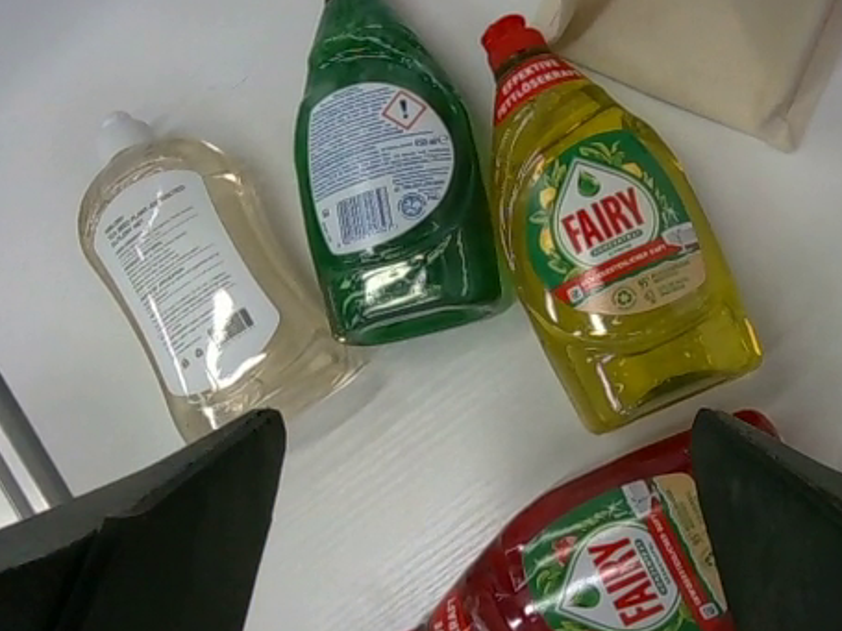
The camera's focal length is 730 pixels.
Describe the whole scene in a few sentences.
Four plastic bottles of liquid lie on a white surface: one clear, one green, one yellow and one red. The yellow and red ones show Fairy labels, while the clear and green ones have their printed back labels facing up. Two dark gripper fingers reach in from the lower corners, and a beige item sits at the top right.
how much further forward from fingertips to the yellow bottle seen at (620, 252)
Projected onto the approach axis, the distance from the fingertips to the yellow bottle seen at (620, 252) comes to 14.9 cm.
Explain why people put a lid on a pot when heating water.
A lid traps heat and steam, so the water boils sooner.
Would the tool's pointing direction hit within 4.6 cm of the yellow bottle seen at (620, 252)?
no
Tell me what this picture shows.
It shows a gripper's dark fingers above a white surface with four bottles of differently coloured liquid lying on it.
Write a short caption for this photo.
Colourful soap bottles on a white surface
